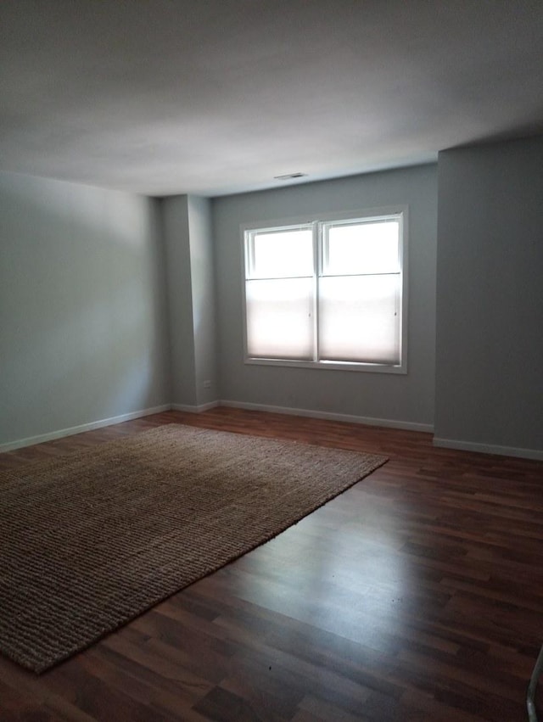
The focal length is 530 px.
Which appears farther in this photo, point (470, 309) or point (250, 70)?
point (470, 309)

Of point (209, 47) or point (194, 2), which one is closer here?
point (194, 2)

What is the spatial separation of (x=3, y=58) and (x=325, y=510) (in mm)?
3042

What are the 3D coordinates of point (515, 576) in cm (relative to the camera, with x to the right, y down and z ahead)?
(119, 105, 257)

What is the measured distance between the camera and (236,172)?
203 inches

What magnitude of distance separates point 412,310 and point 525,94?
237 centimetres

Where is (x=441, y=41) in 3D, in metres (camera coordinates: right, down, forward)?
(0.81, -1.52, 2.52)

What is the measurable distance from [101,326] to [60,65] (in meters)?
3.42

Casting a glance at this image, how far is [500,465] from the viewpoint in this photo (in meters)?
4.25

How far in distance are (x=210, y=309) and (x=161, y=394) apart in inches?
48.2

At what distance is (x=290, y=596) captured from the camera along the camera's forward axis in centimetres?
246

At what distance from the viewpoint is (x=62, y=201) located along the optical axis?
17.5 ft

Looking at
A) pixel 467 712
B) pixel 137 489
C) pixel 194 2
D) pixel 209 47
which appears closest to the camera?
pixel 467 712

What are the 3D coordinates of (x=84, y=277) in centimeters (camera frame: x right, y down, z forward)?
(-197, -88, 558)

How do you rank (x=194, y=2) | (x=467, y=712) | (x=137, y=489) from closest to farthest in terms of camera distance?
1. (x=467, y=712)
2. (x=194, y=2)
3. (x=137, y=489)

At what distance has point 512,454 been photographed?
4.47 meters

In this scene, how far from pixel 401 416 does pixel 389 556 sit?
282cm

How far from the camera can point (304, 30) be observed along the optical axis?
2.38 metres

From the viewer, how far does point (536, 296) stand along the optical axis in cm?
426

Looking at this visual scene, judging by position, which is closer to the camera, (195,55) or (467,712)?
(467,712)

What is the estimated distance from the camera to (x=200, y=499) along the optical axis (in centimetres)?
360

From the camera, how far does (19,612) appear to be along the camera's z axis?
236 cm

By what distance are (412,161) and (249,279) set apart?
2.32 meters
